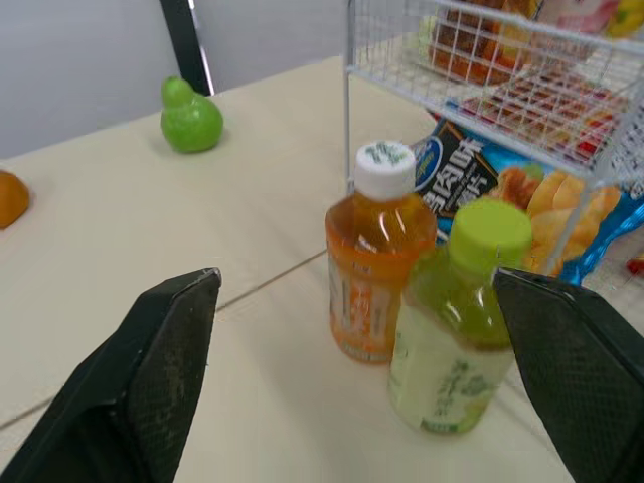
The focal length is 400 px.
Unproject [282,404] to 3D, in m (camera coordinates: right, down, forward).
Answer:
(-0.028, 0.110, 0.268)

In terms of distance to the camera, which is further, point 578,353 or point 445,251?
point 445,251

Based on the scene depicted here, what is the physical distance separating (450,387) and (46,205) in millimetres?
447

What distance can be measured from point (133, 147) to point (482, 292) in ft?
1.58

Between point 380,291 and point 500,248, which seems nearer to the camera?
point 500,248

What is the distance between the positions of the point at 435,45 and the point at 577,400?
9.54 inches

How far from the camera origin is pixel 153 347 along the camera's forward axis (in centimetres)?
6.4

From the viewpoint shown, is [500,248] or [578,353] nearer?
[578,353]

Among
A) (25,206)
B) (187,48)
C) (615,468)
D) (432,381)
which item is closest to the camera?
(615,468)

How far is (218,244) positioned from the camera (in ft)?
1.23

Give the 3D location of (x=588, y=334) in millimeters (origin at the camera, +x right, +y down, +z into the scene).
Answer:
(45, 16, 66)

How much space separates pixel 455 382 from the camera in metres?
0.20

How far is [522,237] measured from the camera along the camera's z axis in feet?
0.51

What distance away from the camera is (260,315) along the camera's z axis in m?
0.32

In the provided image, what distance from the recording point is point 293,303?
12.95 inches

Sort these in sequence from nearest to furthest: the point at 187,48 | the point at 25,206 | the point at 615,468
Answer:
the point at 615,468 < the point at 25,206 < the point at 187,48

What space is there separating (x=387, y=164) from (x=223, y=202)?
0.864 ft

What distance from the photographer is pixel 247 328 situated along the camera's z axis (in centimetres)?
30.8

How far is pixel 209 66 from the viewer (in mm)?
777

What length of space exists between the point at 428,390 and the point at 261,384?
4.64 inches

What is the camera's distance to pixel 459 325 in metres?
0.18

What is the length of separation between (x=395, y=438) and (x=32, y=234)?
0.39 metres

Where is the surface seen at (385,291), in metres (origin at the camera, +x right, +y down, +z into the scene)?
(0.036, 0.029, 0.227)
